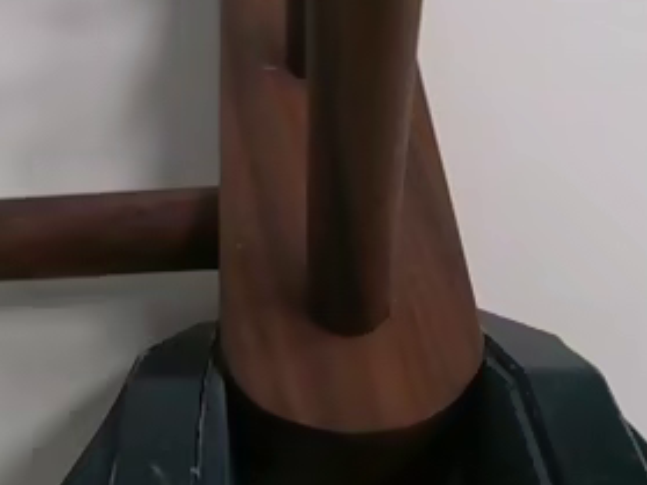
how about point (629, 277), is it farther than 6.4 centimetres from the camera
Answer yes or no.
yes
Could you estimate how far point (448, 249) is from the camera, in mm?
about 91 millimetres
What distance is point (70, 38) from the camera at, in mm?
about 151 millimetres
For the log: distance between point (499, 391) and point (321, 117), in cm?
about 2.8 centimetres
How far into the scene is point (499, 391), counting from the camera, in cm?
about 7.9 centimetres
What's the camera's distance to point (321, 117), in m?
about 0.070 metres
